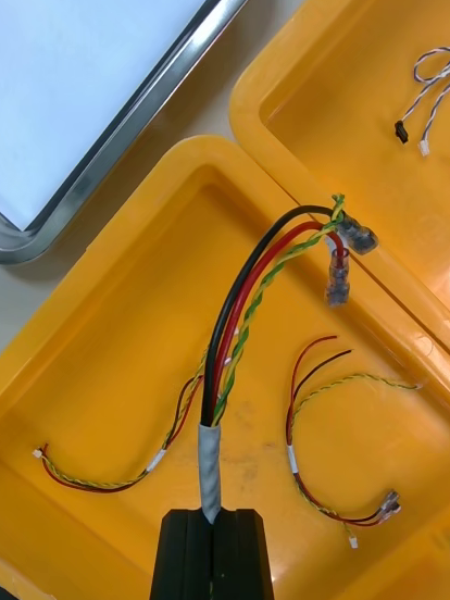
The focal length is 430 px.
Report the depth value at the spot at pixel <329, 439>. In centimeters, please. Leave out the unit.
31.9
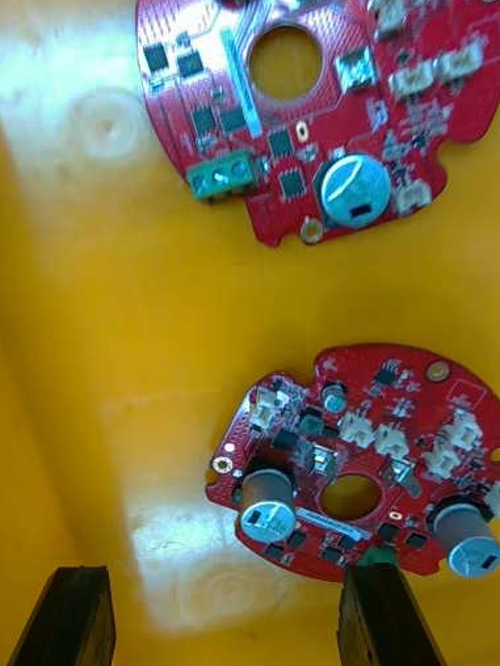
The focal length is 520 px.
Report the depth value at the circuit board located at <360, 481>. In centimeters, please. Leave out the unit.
16.9
